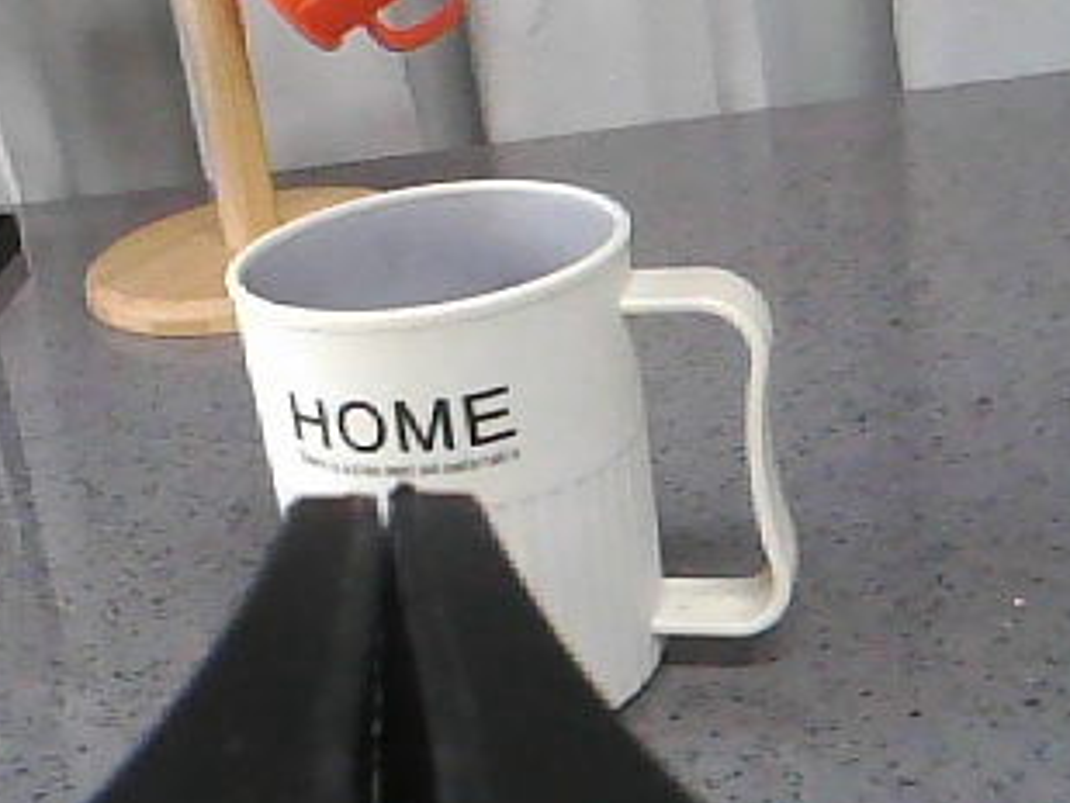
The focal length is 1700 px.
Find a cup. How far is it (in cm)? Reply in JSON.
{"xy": [438, 340], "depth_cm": 31.4}
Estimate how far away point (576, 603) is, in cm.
33.7
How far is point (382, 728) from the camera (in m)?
0.10
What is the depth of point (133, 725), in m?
0.38
